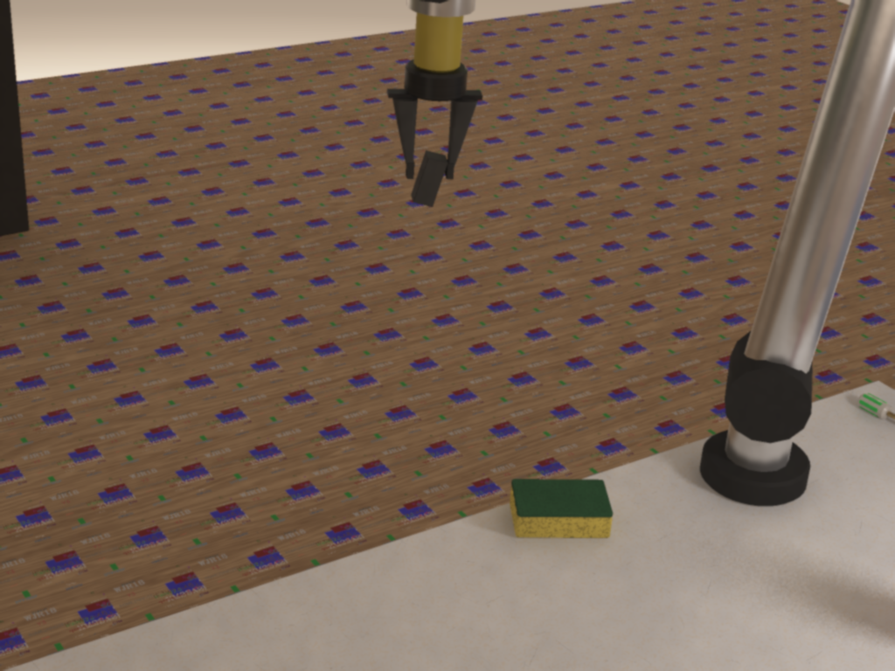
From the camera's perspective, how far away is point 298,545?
3156 mm

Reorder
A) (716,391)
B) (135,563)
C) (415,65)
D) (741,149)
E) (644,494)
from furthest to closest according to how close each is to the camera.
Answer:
(741,149), (716,391), (135,563), (644,494), (415,65)

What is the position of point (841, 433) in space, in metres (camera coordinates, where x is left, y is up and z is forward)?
(-0.528, -0.132, 1.998)

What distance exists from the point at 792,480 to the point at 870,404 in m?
0.276

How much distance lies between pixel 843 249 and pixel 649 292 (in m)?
2.637

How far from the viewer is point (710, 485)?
1858mm

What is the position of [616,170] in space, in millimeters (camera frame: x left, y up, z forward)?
(-588, 573, 5176)

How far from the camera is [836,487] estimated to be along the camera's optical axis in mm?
1880

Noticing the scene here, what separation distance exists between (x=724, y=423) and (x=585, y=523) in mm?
2028

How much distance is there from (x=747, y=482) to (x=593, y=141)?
3.718m

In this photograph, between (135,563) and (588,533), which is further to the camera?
(135,563)

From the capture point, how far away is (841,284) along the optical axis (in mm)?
4456

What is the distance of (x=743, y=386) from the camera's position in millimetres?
1773

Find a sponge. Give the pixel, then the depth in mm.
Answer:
(560,508), 1741 mm

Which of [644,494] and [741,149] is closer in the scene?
[644,494]

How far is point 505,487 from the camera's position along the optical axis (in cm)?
339.3

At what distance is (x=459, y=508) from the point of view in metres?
3.312

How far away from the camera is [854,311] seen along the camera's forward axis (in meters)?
4.298
